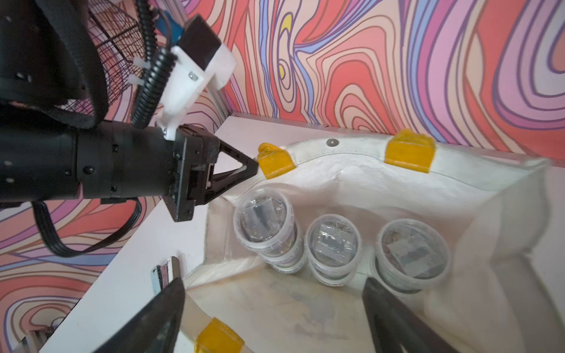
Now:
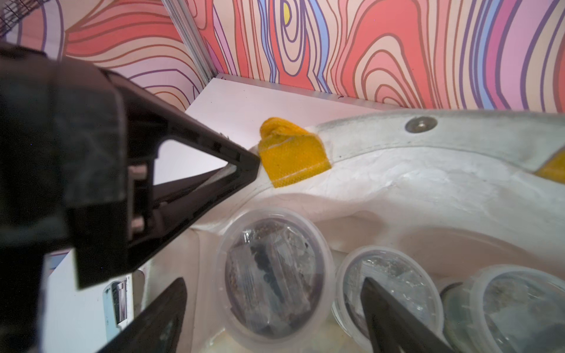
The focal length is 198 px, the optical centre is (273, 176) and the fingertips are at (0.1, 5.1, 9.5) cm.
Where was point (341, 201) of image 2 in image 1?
[306, 188]
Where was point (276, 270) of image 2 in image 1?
[265, 217]
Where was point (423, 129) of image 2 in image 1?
[334, 144]
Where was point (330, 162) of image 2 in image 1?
[295, 164]
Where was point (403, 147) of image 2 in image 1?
[332, 154]
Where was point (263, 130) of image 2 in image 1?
[259, 149]
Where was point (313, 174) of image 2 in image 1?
[286, 171]
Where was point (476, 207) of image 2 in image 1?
[383, 187]
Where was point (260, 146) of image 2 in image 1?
[258, 157]
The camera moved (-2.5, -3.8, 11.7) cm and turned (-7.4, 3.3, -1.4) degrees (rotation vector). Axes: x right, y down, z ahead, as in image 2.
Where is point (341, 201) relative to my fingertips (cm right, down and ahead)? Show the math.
Match in image 1: (306, 188)
Lens distortion: small
With the camera's turn undone = (306, 188) rotated by (7.4, -3.3, 1.4) degrees = (294, 163)
Parallax in x = 294 - 341 = -47 px
Pixels from centre = 294 - 273 = 21 px
Depth = (focal length * move right - pixels from centre * move ahead) / parallax = (198 * (-2.5) - 21 * 11.7) / (-47) = (-495 - 245.7) / (-47) = -740.7 / (-47) = 15.8 cm
Right of the camera = (x - centre x) * depth / focal length = (341 - 273) * 15.8 / 198 = 5.4 cm
Down from the camera = (y - centre y) * depth / focal length = (201 - 176) * 15.8 / 198 = 2.0 cm
Offset = (right, down, depth) - fingertips = (5.4, 2.0, 15.8) - (0.1, 5.1, 9.5) = (5.3, -3.1, 6.3) cm
Between the fingers? no
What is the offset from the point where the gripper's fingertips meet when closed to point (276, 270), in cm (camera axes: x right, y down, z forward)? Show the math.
Match in image 1: (265, 217)
Lens distortion: small
With the camera's turn undone = (265, 217) rotated by (7.4, -3.3, 1.4) degrees = (253, 191)
Parallax in y = 191 - 270 = -79 px
Pixels from centre = 191 - 176 = 15 px
Depth = (focal length * move down - pixels from centre * move ahead) / parallax = (198 * (-3.8) - 15 * 11.7) / (-79) = (-752.4 - 175.5) / (-79) = -927.9 / (-79) = 11.7 cm
Right of the camera ≈ 0.2 cm
Down from the camera ≈ 5.2 cm
Offset = (right, down, depth) - fingertips = (0.2, 5.2, 11.7) - (0.1, 5.1, 9.5) = (0.1, 0.1, 2.2) cm
Between the fingers? no
